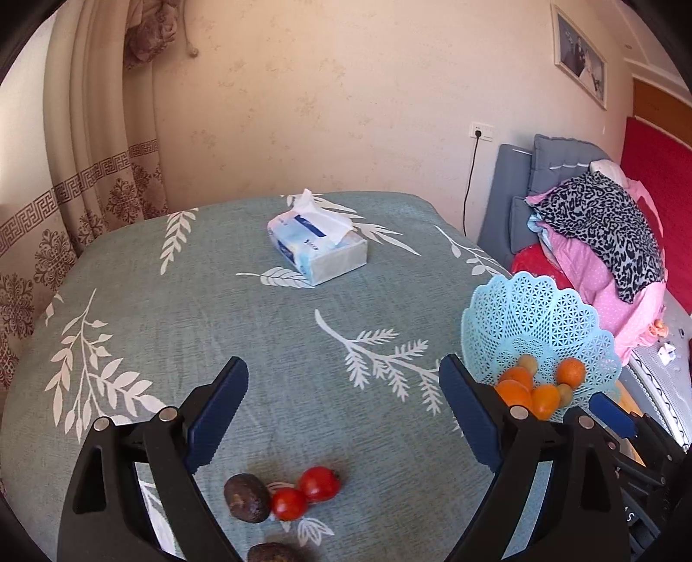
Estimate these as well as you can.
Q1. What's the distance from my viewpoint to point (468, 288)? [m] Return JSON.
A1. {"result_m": 0.349}

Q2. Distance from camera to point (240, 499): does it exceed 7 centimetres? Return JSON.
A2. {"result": true}

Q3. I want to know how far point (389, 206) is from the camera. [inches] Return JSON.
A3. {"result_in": 19.9}

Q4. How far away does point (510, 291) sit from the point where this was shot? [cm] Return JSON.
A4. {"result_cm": 27.9}

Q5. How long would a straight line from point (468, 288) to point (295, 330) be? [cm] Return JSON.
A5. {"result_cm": 24.3}

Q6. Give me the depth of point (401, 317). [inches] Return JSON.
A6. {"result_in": 12.1}

